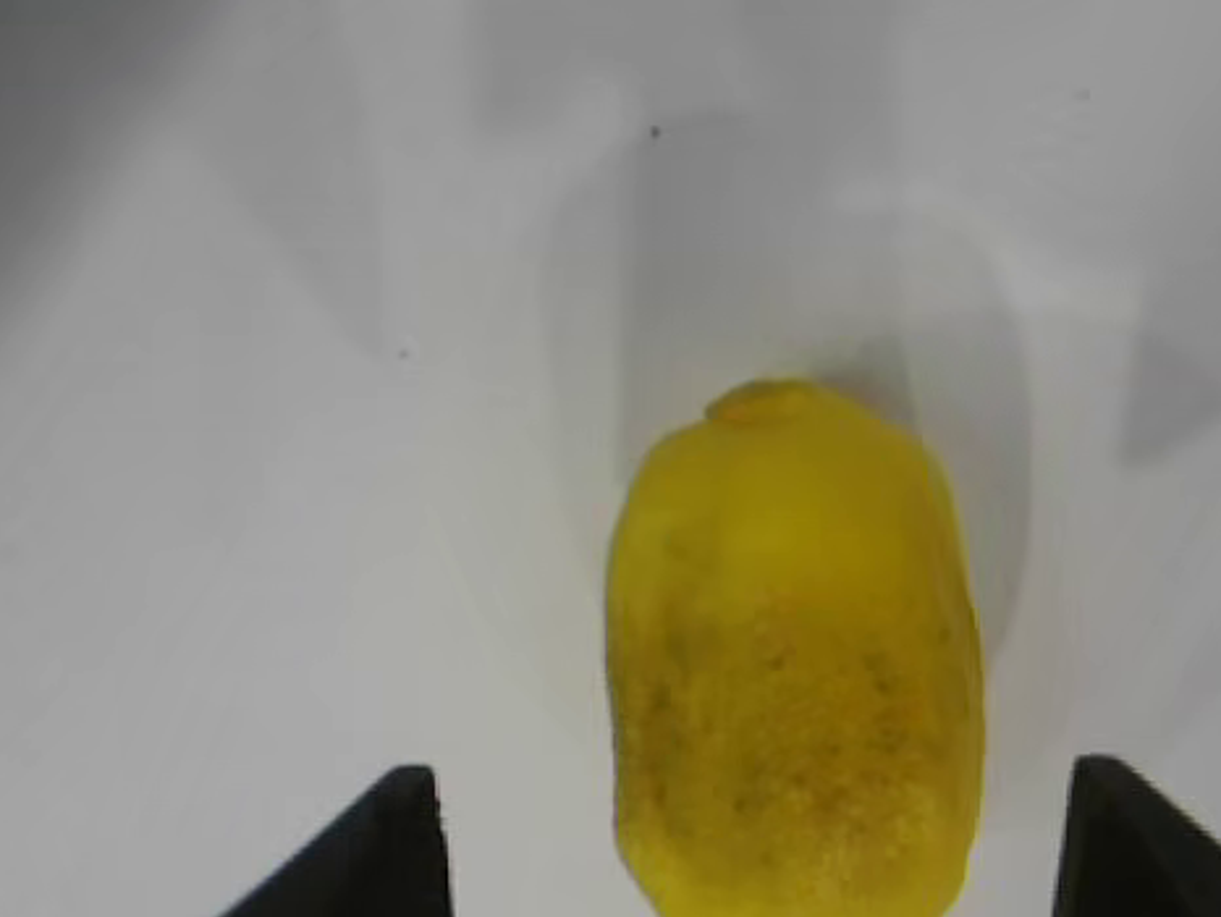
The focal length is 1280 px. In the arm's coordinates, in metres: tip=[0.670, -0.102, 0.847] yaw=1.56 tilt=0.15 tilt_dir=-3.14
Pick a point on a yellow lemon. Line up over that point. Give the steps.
Yellow lemon: pixel (795, 682)
Spot straight below the gripper: (747, 820)
Offset right in the picture ≈ 0.005 m
Offset up in the picture ≈ 0.014 m
Picture right, in the arm's axes = (cos(yaw), sin(yaw)) = (cos(1.56), sin(1.56)) = (0.011, 1.000)
Picture up, in the arm's axes = (-sin(yaw), cos(yaw)) = (-1.000, 0.011)
Move = offset right * picture right + offset up * picture up = 0.005 * (0.011, 1.000) + 0.014 * (-1.000, 0.011) = (-0.014, 0.005) m
New position = tip + move = (0.670, -0.102) + (-0.014, 0.005) = (0.656, -0.097) m
Length of the move = sqrt((-0.014)^2 + 0.005^2) = 0.015 m
Lined up before moving (within 0.02 m)? 0.015 < 0.02, so yes
